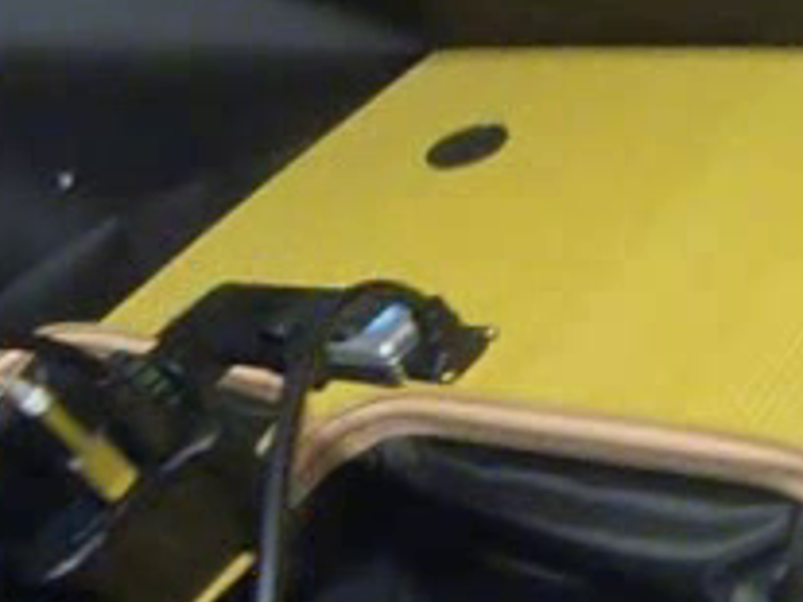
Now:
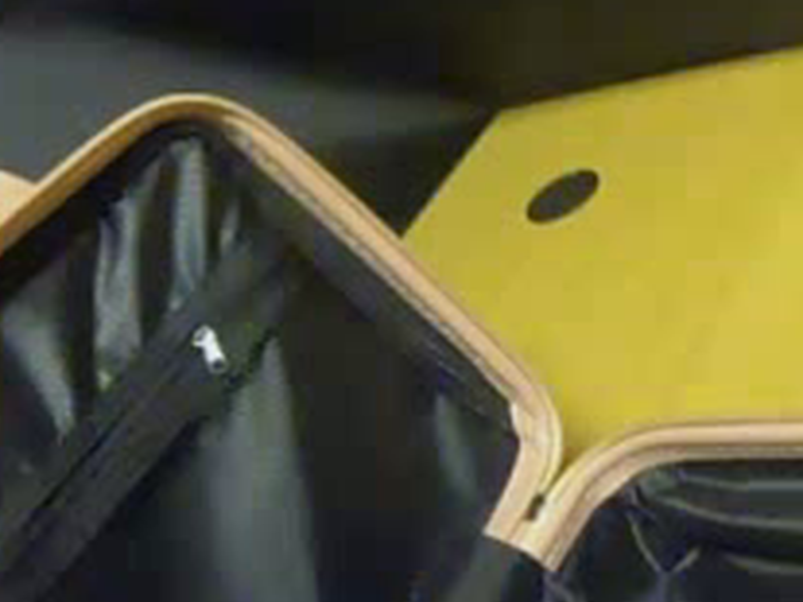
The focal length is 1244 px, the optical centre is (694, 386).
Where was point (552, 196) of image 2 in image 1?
[457, 145]
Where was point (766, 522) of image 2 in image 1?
[506, 514]
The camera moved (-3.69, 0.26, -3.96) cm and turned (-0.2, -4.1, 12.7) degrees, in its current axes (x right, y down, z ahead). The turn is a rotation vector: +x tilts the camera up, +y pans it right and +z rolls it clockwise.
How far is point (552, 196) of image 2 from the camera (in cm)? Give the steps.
In image 1: (457, 145)
Lens distortion: too large to triangulate
Estimated depth ≈ 78.4 cm
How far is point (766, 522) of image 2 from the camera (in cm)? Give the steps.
In image 1: (506, 514)
Lens distortion: too large to triangulate
Estimated depth ≈ 45.9 cm
